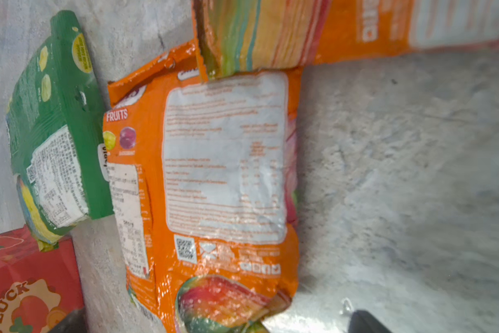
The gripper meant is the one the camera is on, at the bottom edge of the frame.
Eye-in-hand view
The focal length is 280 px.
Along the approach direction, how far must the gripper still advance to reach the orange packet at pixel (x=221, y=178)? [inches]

About 1.5in, forward only.

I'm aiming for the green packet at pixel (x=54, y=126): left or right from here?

Left, that's it.

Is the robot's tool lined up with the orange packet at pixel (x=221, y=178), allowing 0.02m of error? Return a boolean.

False

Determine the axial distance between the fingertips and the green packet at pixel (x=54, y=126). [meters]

Approx. 0.123m.

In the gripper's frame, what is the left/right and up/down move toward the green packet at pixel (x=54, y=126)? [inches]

Move 4.4in left and 1.0in up.

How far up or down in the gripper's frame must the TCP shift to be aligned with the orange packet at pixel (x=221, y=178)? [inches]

Go 1.3in up.

